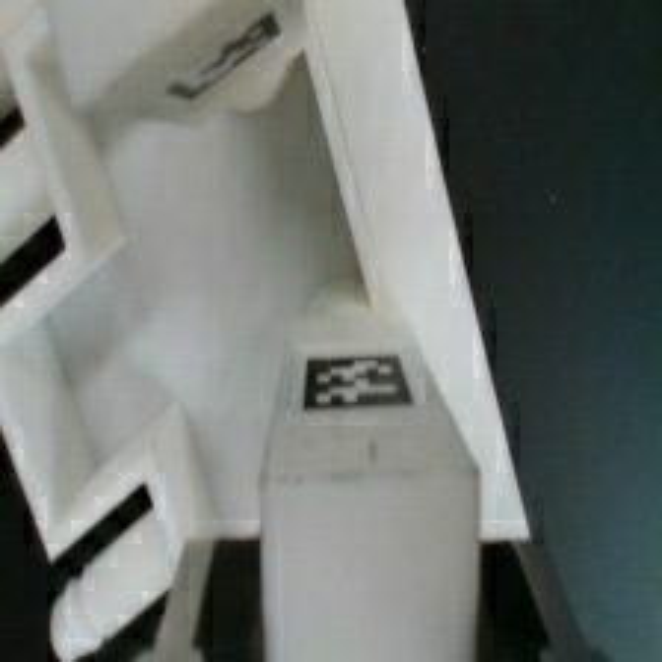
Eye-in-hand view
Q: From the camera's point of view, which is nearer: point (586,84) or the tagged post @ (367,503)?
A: The tagged post @ (367,503)
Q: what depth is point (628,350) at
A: 15.4 centimeters
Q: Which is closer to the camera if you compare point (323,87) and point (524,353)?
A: Point (323,87)
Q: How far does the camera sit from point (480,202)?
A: 14.8 centimeters
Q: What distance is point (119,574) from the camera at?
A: 14.2 centimeters
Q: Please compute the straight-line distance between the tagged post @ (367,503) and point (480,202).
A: 10.4 centimeters
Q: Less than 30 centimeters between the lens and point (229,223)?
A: Yes
